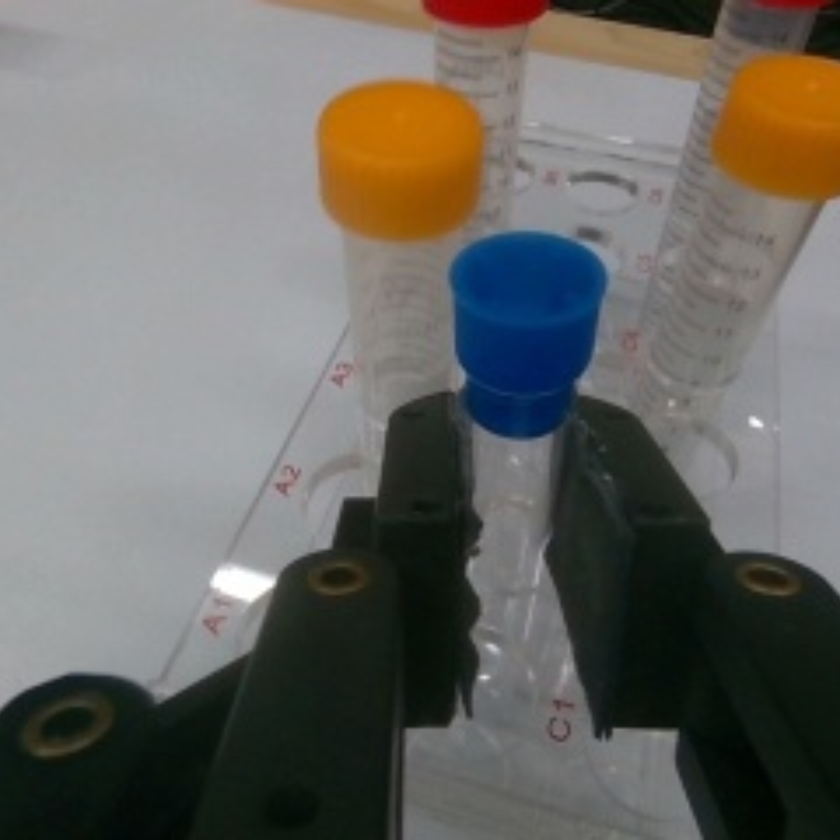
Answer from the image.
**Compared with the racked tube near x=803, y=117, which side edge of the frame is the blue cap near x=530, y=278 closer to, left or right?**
left

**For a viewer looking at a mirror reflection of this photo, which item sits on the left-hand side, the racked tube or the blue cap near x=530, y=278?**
the racked tube

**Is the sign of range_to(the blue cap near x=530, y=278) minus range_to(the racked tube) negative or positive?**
negative

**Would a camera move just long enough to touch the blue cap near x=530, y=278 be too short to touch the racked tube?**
yes

